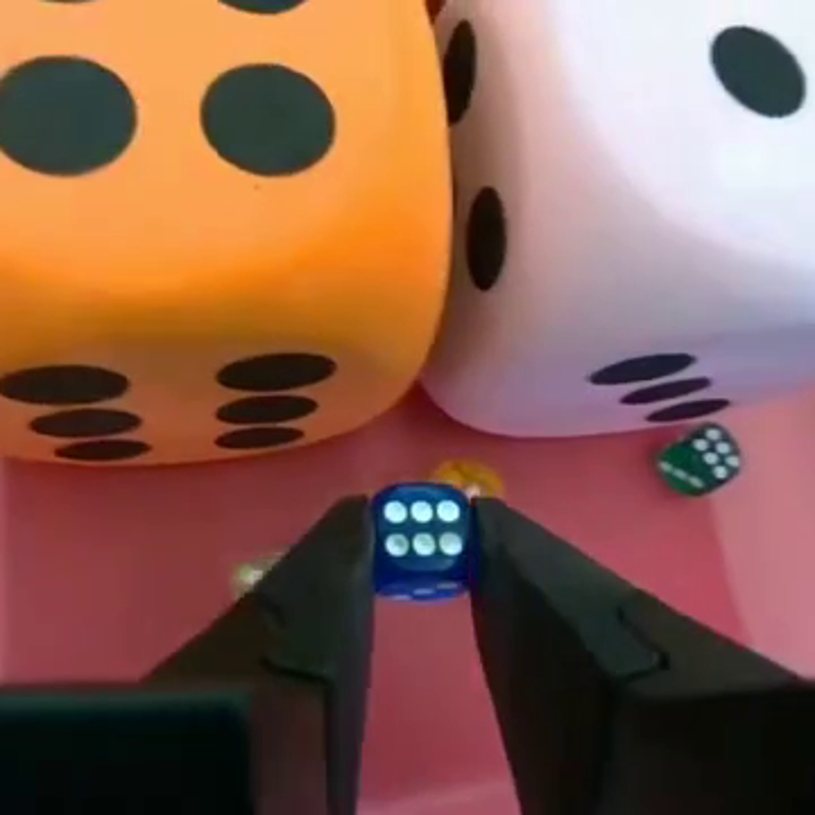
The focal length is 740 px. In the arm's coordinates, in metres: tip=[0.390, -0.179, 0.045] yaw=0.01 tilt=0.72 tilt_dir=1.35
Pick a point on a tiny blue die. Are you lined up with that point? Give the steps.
Tiny blue die: pixel (422, 526)
Where the gripper would land if it went straight down: (430, 530)
Gap right in the picture: about -0.004 m
Gap up in the picture: about -0.001 m
Picture right, in the arm's axes = (cos(yaw), sin(yaw)) = (cos(0.01), sin(0.01)) = (1.000, 0.010)
Picture up, in the arm's axes = (-sin(yaw), cos(yaw)) = (-0.010, 1.000)
Move = gap right * picture right + gap up * picture up = -0.004 * (1.000, 0.010) + (-0.001) * (-0.010, 1.000) = (-0.004, -0.001) m
Goal = tip + move = (0.390, -0.179) + (-0.004, -0.001) = (0.386, -0.180) m
Distance to move = sqrt((-0.004)^2 + (-0.001)^2) = 0.004 m
Lined up (within 0.02 m)? 0.004 < 0.02, so yes
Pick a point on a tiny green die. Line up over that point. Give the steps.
Tiny green die: pixel (698, 460)
Where the gripper would land if it went straight down: (430, 530)
Gap right in the picture: about 0.082 m
Gap up in the picture: about 0.028 m
Picture right, in the arm's axes = (cos(yaw), sin(yaw)) = (cos(0.01), sin(0.01)) = (1.000, 0.010)
Picture up, in the arm's axes = (-sin(yaw), cos(yaw)) = (-0.010, 1.000)
Move = gap right * picture right + gap up * picture up = 0.082 * (1.000, 0.010) + 0.028 * (-0.010, 1.000) = (0.082, 0.029) m
Goal = tip + move = (0.390, -0.179) + (0.082, 0.029) = (0.472, -0.150) m
Distance to move = sqrt(0.082^2 + 0.029^2) = 0.087 m
Lined up already (within 0.02 m)? 0.087 >= 0.02, so no
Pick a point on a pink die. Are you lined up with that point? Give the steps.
Pink die: pixel (680, 204)
Where the gripper would land if it went straight down: (430, 530)
Gap right in the picture: about 0.033 m
Gap up in the picture: about 0.047 m
Picture right, in the arm's axes = (cos(yaw), sin(yaw)) = (cos(0.01), sin(0.01)) = (1.000, 0.010)
Picture up, in the arm's axes = (-sin(yaw), cos(yaw)) = (-0.010, 1.000)
Move = gap right * picture right + gap up * picture up = 0.033 * (1.000, 0.010) + 0.047 * (-0.010, 1.000) = (0.033, 0.047) m
Goal = tip + move = (0.390, -0.179) + (0.033, 0.047) = (0.423, -0.132) m
Distance to move = sqrt(0.033^2 + 0.047^2) = 0.057 m
Lined up (within 0.02 m)? 0.057 >= 0.02, so no
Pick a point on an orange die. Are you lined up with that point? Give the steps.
Orange die: pixel (148, 216)
Where the gripper would land if it went straight down: (430, 530)
Gap right in the picture: about -0.042 m
Gap up in the picture: about 0.032 m
Picture right, in the arm's axes = (cos(yaw), sin(yaw)) = (cos(0.01), sin(0.01)) = (1.000, 0.010)
Picture up, in the arm's axes = (-sin(yaw), cos(yaw)) = (-0.010, 1.000)
Move = gap right * picture right + gap up * picture up = -0.042 * (1.000, 0.010) + 0.032 * (-0.010, 1.000) = (-0.042, 0.032) m
Goal = tip + move = (0.390, -0.179) + (-0.042, 0.032) = (0.348, -0.147) m
Distance to move = sqrt((-0.042)^2 + 0.032^2) = 0.053 m
Lined up (within 0.02 m)? 0.053 >= 0.02, so no
